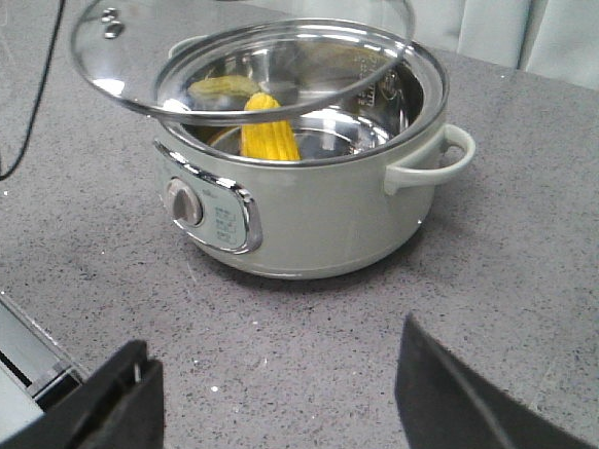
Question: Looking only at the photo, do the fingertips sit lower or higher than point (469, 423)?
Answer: Higher

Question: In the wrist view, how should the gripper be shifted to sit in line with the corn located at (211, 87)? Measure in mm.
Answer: Left by 57 mm / up by 33 mm

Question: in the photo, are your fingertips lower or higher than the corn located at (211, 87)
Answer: Lower

